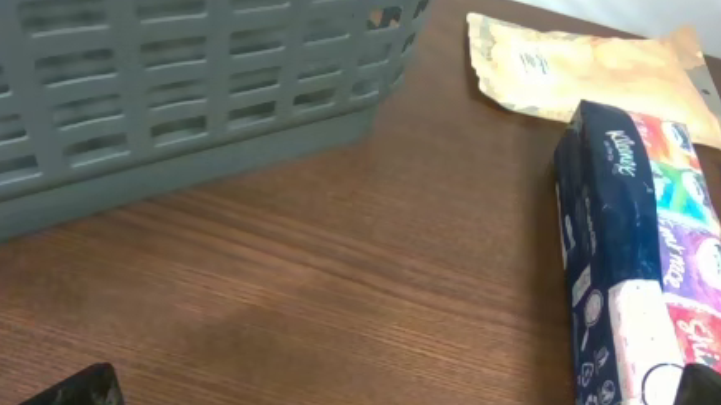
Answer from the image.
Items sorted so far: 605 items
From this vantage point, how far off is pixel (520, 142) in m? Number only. 0.386
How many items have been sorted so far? 605 items
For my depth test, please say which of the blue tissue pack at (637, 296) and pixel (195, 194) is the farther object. pixel (195, 194)
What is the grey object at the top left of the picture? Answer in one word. basket
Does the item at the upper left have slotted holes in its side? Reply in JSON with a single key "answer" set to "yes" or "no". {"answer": "yes"}
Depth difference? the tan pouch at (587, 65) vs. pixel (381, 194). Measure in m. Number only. 0.132
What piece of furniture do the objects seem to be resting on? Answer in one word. table
